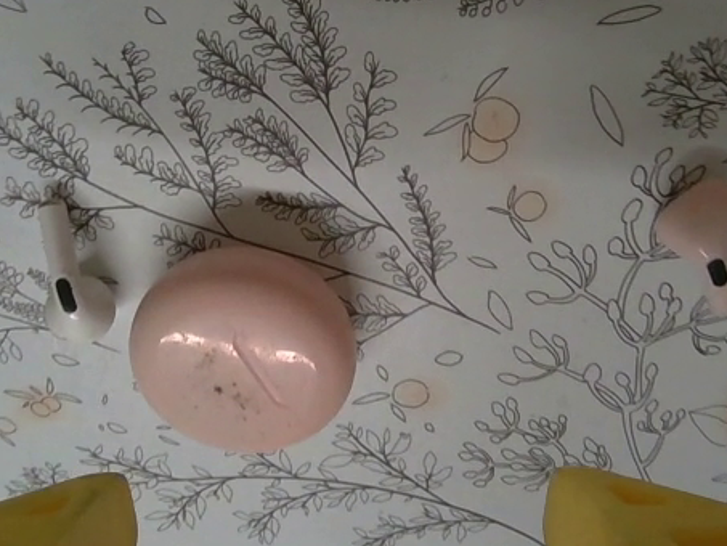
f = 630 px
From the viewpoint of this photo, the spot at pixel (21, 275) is 14.2 cm away.
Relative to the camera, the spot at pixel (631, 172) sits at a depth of 13.0 cm.
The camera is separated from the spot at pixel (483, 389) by 15.6 cm.
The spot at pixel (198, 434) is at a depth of 13.8 cm.
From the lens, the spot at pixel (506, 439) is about 16.4 cm away.
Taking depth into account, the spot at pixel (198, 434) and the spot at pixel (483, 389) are 6.9 cm apart.
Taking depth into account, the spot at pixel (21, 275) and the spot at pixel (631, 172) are 13.7 cm apart.
